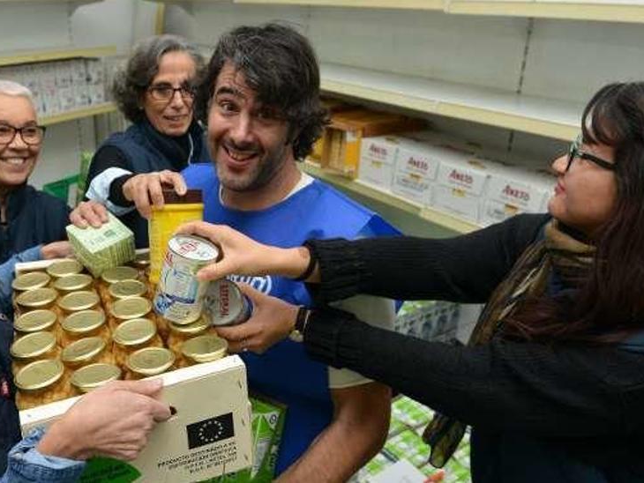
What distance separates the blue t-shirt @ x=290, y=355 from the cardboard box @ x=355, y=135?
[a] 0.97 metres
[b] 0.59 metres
a
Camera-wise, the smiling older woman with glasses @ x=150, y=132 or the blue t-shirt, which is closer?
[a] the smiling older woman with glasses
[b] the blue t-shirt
b
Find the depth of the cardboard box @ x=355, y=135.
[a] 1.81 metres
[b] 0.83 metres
a
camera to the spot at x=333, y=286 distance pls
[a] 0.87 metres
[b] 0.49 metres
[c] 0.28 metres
a
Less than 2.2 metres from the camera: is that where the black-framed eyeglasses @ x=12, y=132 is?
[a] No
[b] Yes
b
